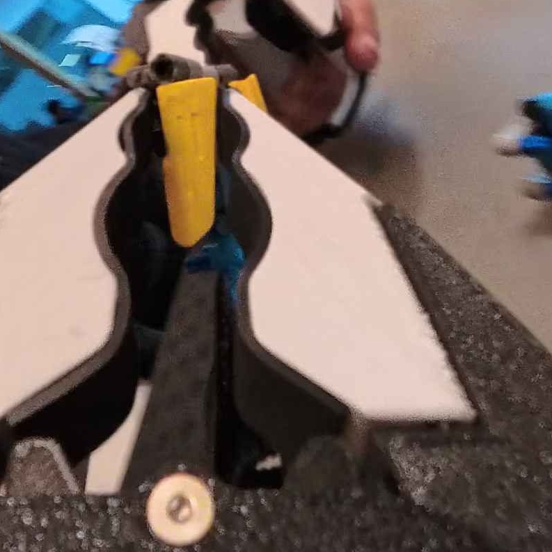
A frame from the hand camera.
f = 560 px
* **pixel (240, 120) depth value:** 11.3 centimetres
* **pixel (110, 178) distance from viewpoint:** 9.6 centimetres
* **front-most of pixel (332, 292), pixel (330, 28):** Pixel (332, 292)
